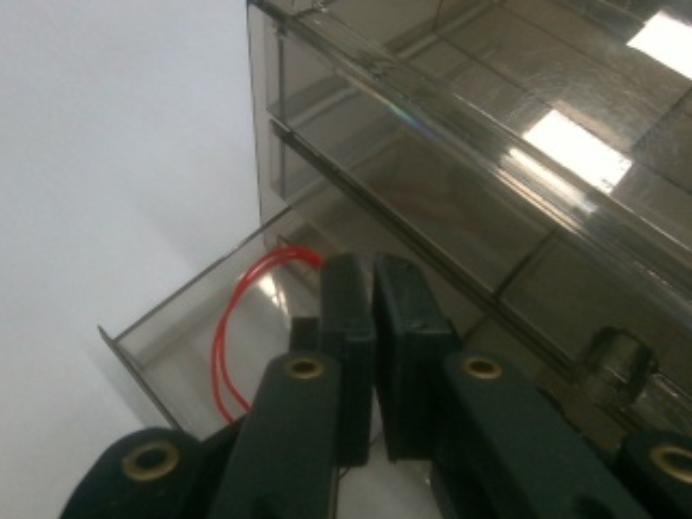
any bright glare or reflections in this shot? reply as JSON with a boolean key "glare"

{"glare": true}

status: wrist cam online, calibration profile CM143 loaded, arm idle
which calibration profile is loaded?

Calibration profile CM143 is loaded.

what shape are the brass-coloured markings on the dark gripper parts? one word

rings

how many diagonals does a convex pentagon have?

A convex pentagon has five diagonals.

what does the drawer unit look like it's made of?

clear plastic

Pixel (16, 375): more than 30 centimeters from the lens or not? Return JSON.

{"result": false}

